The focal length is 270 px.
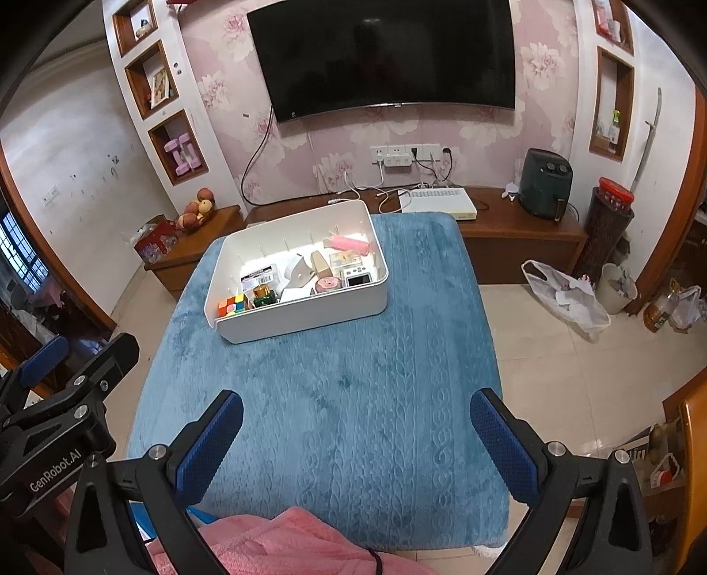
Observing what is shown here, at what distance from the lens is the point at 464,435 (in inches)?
12.11

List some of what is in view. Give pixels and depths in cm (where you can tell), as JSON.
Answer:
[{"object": "white plastic bin", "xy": [309, 323], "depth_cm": 44.0}, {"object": "gold lid", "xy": [264, 297], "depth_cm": 47.2}, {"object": "white box", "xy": [442, 206]}, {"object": "pink case", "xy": [347, 243], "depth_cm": 54.1}, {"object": "colour cube", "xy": [232, 306]}, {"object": "blue cloth", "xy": [354, 398], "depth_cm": 36.9}]

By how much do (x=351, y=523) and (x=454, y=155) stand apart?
139.6cm

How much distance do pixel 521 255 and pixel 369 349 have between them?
1.025 meters

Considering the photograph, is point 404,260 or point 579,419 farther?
point 579,419

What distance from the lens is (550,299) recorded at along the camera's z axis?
1.098 m

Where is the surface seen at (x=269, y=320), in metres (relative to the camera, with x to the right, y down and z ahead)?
(-0.140, 0.013, 0.416)

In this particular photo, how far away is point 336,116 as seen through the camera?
3.270 feet

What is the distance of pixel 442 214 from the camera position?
1.960 ft

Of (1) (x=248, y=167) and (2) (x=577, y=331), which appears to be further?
(1) (x=248, y=167)

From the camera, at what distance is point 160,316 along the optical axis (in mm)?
1533

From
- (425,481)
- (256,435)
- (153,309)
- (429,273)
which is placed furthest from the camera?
(153,309)

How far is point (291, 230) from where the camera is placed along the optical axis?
55.8cm

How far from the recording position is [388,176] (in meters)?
1.236

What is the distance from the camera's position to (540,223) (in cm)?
98.4

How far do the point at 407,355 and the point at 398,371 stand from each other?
1.09 inches

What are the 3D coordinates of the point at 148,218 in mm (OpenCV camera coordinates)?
(-1968, -882, 1882)

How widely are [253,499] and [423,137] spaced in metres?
1.381
